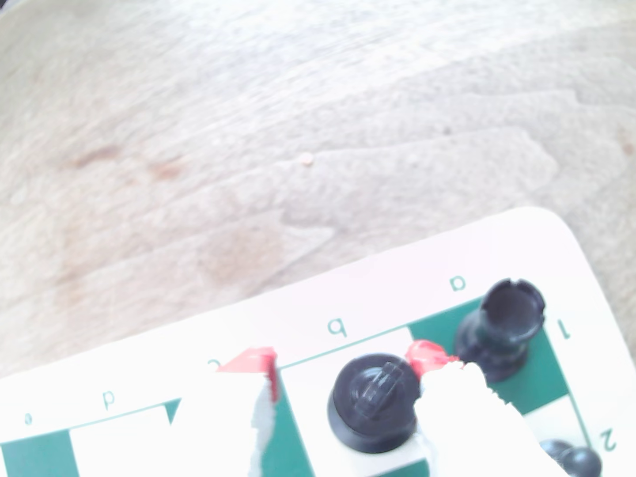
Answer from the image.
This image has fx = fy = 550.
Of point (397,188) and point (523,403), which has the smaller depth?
point (523,403)
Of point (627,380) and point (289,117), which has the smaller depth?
point (627,380)
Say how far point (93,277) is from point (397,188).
0.107 m
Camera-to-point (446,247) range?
0.161 m
